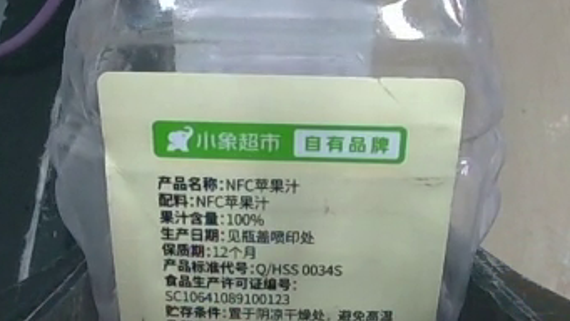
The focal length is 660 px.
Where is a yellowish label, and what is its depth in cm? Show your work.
Position in the image: (281, 204)
Edges: (121, 312), (435, 312)
Size in pixels = 435 - 121 = 314 px
Physical size ~ 5.0 cm
Distance = focal length * physical size / size in pixels = 660 * 5.0 / 314 = 10.5 cm
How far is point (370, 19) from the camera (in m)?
0.094
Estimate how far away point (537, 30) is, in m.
0.451
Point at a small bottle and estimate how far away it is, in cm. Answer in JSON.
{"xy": [278, 141], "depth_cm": 9.3}
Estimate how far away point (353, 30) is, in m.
0.093
